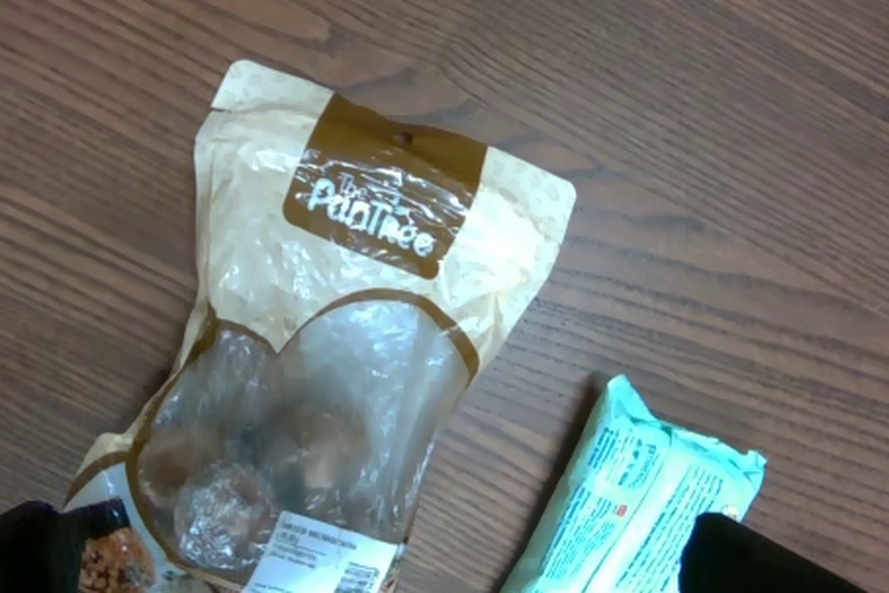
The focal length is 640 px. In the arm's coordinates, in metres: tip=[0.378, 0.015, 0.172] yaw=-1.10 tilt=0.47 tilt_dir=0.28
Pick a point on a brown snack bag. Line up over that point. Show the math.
Brown snack bag: pixel (382, 228)
Where the gripper would land: (335, 407)
Error right in the picture ~ 0.019 m
Error up in the picture ~ 0.070 m
Picture right, in the arm's axes = (cos(yaw), sin(yaw)) = (cos(-1.10), sin(-1.10)) = (0.454, -0.891)
Picture up, in the arm's axes = (-sin(yaw), cos(yaw)) = (0.891, 0.454)
Move = error right * picture right + error up * picture up = 0.019 * (0.454, -0.891) + 0.070 * (0.891, 0.454) = (0.071, 0.015) m
Goal = tip + move = (0.378, 0.015) + (0.071, 0.015) = (0.449, 0.030) m
Distance to move = sqrt(0.071**2 + 0.015**2) = 0.073 m
Lined up already (within 0.02 m)? 0.073 >= 0.02, so no
